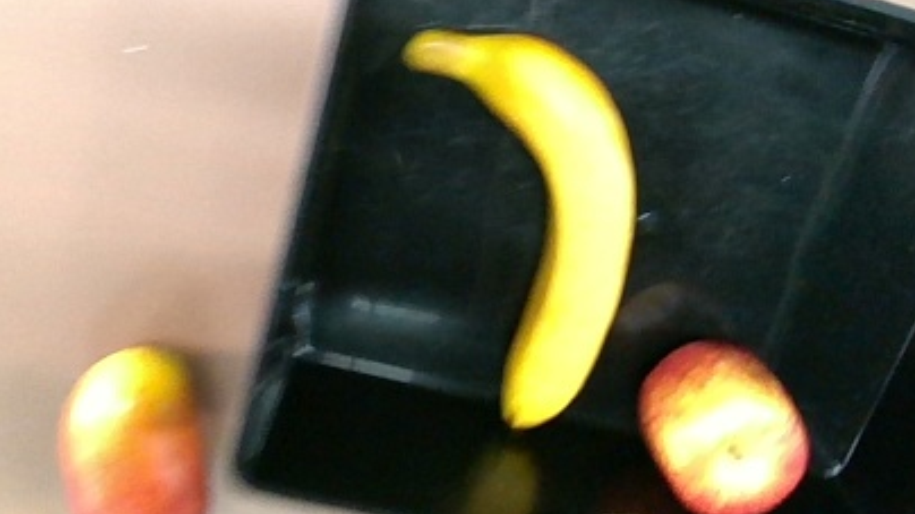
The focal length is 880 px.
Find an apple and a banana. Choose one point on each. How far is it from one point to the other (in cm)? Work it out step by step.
Apple: at (725, 435), depth ≈ 38.0 cm
Banana: at (535, 87), depth ≈ 36.0 cm
Gap in the image plane ≈ 17.2 cm
Depth gap = 38.0 − 36.0 = 2.0 cm
Total distance = √(gap in the image plane² + depth gap²) = √(17.2² + 2.0²) = 17.3 cm
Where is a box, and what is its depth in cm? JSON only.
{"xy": [882, 186], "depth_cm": 40.7}
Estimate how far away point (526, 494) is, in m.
0.386
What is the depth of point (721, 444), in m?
0.380
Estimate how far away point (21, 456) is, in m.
0.457
